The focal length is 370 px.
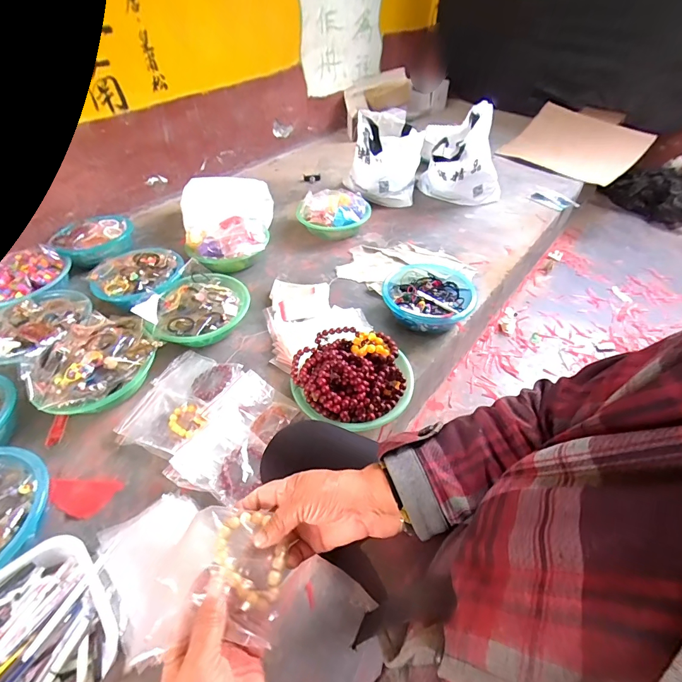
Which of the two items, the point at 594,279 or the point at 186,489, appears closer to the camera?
the point at 186,489

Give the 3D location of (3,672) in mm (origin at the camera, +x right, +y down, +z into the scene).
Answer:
(-385, 379, 426)

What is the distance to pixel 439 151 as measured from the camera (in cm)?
123.0

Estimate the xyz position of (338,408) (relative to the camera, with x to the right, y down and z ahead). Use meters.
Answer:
(-0.005, 0.121, 0.667)

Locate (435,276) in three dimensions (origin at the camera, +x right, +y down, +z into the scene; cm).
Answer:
(25.9, -17.8, 102.4)

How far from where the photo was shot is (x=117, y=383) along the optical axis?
74.7 centimetres

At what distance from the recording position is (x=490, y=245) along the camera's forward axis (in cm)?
119.3

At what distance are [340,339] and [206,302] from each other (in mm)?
348

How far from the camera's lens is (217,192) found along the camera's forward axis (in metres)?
1.340

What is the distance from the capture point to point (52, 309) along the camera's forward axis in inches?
35.21

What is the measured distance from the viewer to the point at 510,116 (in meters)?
2.155

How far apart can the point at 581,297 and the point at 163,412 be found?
1351mm

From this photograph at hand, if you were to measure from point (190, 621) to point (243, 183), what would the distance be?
1416 mm

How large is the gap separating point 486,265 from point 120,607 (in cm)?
113.7

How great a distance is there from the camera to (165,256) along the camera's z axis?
993 millimetres

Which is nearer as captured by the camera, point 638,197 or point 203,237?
point 203,237

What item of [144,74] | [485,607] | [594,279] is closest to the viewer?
[485,607]

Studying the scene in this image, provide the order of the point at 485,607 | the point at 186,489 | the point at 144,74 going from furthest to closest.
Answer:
the point at 144,74
the point at 186,489
the point at 485,607

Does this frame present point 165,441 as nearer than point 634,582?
No

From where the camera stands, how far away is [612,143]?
1.715 m

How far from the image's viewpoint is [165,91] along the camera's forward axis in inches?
51.83

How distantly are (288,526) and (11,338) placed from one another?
840 millimetres

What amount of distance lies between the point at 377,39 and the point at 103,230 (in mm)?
1869
